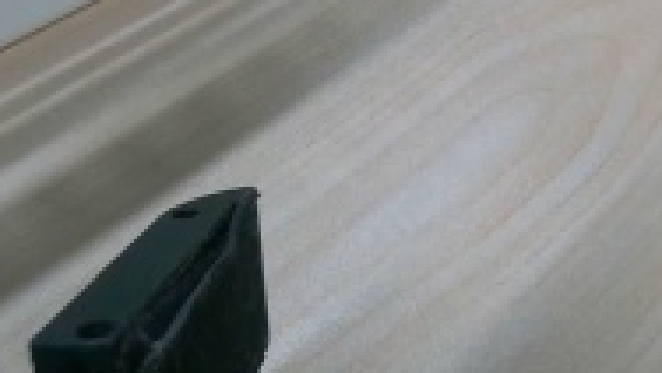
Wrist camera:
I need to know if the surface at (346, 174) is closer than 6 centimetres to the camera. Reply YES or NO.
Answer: NO
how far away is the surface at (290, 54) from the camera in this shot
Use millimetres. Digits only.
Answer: 154
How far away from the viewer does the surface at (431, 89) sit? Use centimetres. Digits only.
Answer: 15.0
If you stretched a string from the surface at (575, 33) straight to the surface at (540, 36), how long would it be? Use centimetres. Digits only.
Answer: 0.8
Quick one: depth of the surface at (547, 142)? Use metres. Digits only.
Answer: 0.144
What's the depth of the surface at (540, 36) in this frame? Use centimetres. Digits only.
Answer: 15.7
